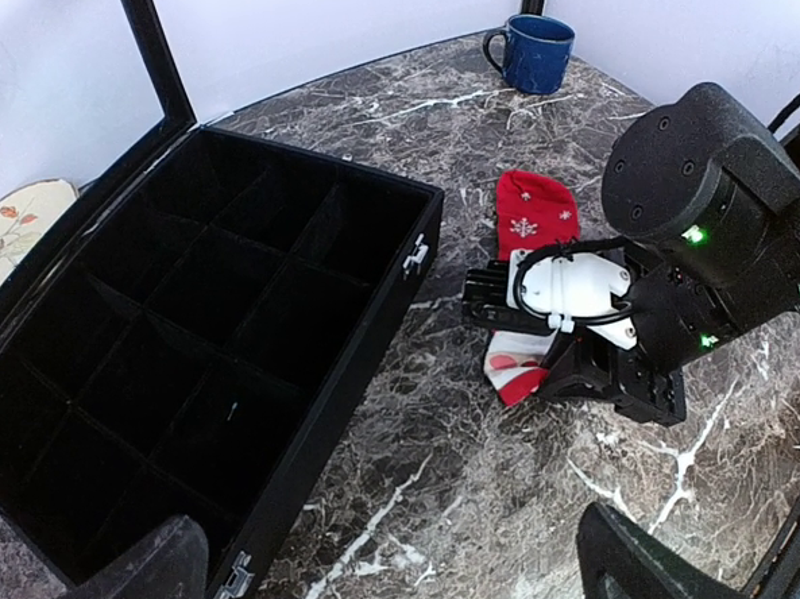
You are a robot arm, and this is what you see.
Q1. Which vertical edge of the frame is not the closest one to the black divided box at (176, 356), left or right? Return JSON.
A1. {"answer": "right"}

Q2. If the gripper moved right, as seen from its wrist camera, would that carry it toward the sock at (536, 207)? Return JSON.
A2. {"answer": "yes"}

